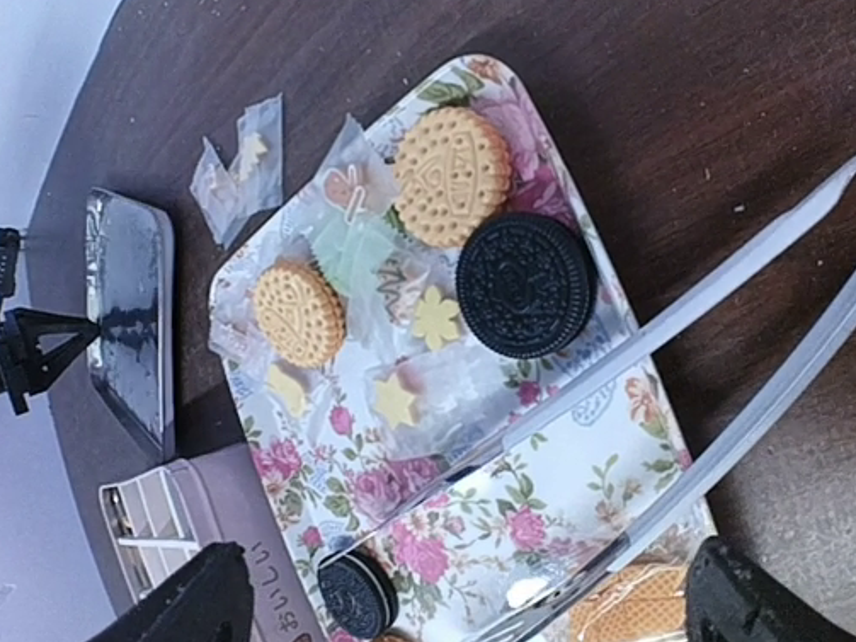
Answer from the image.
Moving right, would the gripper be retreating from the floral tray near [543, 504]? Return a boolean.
false

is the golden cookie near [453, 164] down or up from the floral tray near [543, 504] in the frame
up

